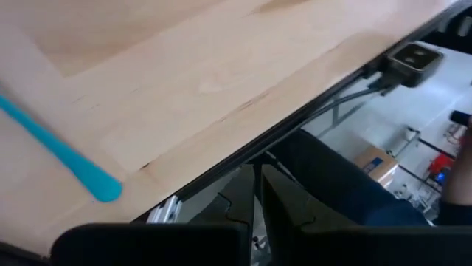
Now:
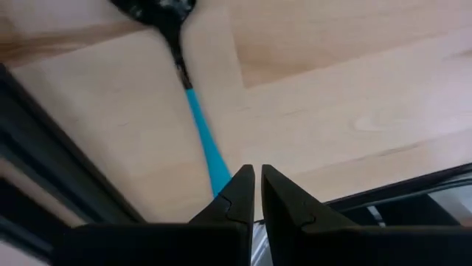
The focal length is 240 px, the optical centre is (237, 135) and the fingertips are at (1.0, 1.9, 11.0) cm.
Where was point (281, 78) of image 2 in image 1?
[101, 61]
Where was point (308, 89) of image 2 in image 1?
[135, 66]
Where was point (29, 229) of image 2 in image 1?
out of view
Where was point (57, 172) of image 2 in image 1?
out of view
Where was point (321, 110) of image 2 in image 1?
[159, 83]
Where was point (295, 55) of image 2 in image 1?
[103, 36]
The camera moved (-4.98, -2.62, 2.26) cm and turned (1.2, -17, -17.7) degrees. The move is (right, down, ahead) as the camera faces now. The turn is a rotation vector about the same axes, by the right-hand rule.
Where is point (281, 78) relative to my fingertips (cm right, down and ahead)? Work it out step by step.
Match in image 1: (101, 61)
Lens distortion: small
Corrected for the turn = (101, 61) rotated by (-1.2, 17, 17.7) degrees = (207, 50)
Shift in x = 207 - 281 = -74 px
Pixels from centre = 207 - 237 = -30 px
Depth = (focal length * move right - pixels from centre * move ahead) / shift = (240 * (-4.98) - (-30) * 2.26) / (-74) = (-1195.2 - (-67.8)) / (-74) = -1127.4 / (-74) = 15.2 cm
Right of the camera = (x - centre x) * depth / focal length = (281 - 237) * 15.2 / 240 = 2.8 cm
Down from the camera = (y - centre y) * depth / focal length = (78 - 135) * 15.2 / 240 = -3.6 cm
Offset = (right, down, depth) - fingertips = (2.8, -3.6, 15.2) - (1.0, 1.9, 11.0) = (1.8, -5.5, 4.2) cm
Between the fingers? no
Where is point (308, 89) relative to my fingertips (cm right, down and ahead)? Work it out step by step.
Match in image 1: (135, 66)
Lens distortion: small
Corrected for the turn = (135, 66) rotated by (-1.2, 17, 17.7) degrees = (234, 60)
Shift in x = 234 - 308 = -74 px
Pixels from centre = 234 - 237 = -3 px
Depth = (focal length * move right - pixels from centre * move ahead) / shift = (240 * (-4.98) - (-3) * 2.26) / (-74) = (-1195.2 - (-6.78)) / (-74) = -1188.42 / (-74) = 16.1 cm
Right of the camera = (x - centre x) * depth / focal length = (308 - 237) * 16.1 / 240 = 4.8 cm
Down from the camera = (y - centre y) * depth / focal length = (89 - 135) * 16.1 / 240 = -3.1 cm
Offset = (right, down, depth) - fingertips = (4.8, -3.1, 16.1) - (1.0, 1.9, 11.0) = (3.8, -5.0, 5.1) cm
Between the fingers? no
